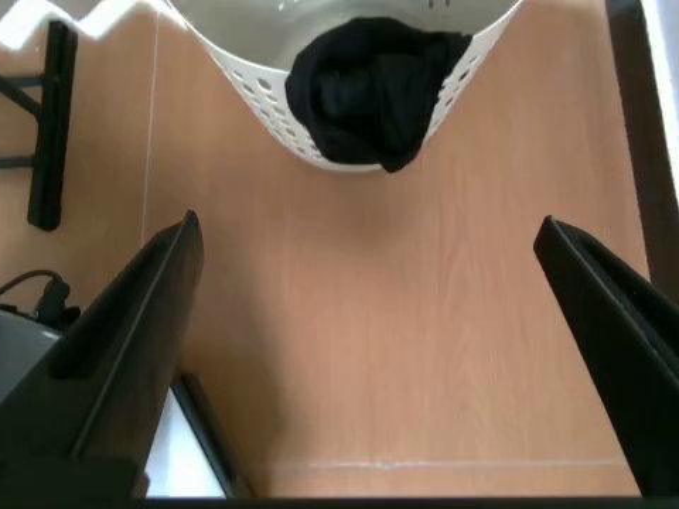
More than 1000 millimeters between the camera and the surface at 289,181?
No.

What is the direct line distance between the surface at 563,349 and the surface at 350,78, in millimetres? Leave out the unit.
516

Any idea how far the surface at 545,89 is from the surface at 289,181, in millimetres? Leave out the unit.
466

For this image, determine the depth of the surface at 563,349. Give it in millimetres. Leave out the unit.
687

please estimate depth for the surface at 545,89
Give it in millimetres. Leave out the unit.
780

